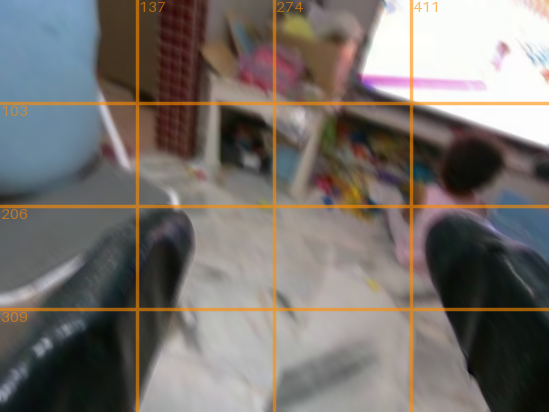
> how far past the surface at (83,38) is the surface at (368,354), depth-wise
It's 291 millimetres farther away.
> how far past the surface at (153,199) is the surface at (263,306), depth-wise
Something like 299 millimetres.
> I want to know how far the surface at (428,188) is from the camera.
1306 millimetres from the camera.
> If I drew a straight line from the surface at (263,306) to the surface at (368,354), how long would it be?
approx 325 millimetres
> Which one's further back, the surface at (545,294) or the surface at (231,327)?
The surface at (231,327) is the more distant one.
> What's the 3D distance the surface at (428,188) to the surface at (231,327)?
Just about 789 millimetres.
